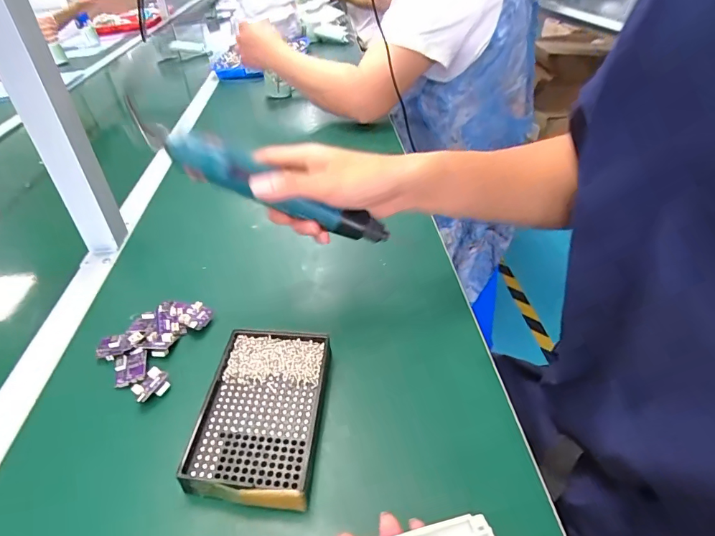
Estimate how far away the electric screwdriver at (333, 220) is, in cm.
38.0
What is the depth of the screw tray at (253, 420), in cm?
33.4
